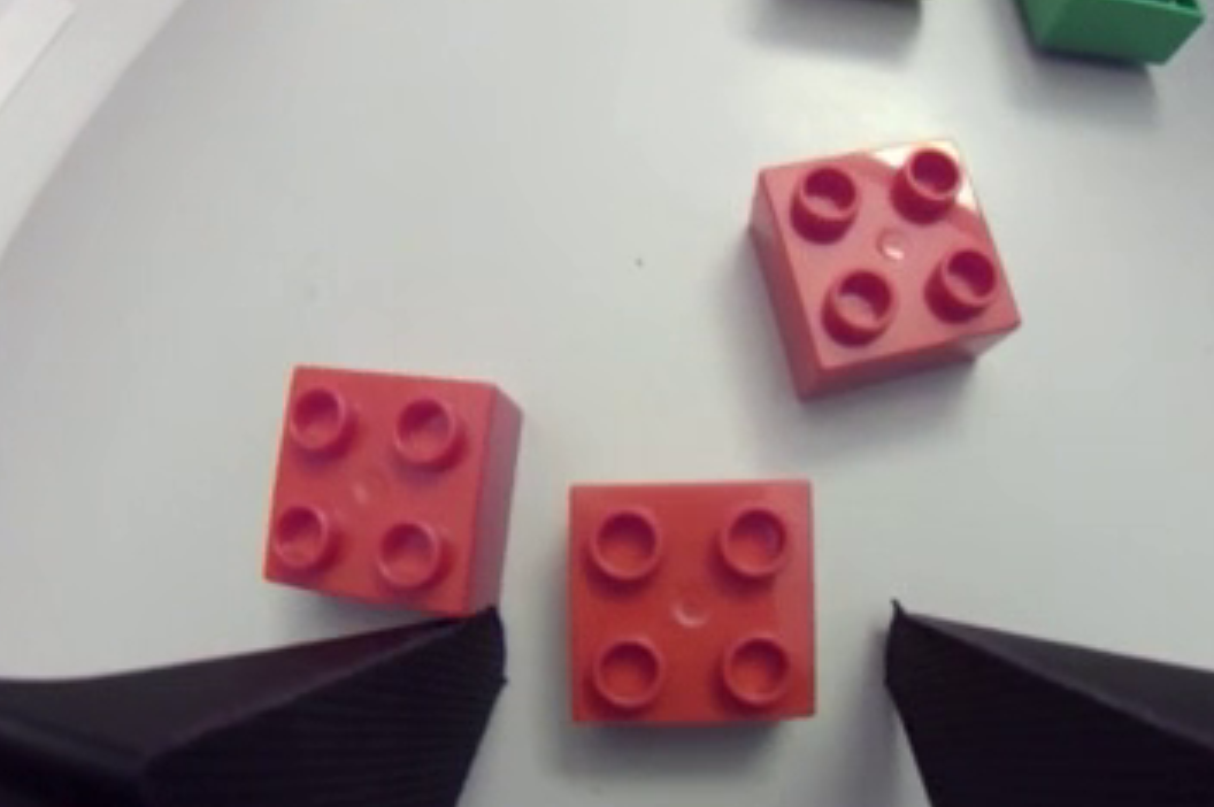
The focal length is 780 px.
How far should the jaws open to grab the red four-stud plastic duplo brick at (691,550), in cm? About 3.1 centimetres.
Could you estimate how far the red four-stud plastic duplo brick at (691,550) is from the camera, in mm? About 100 millimetres.
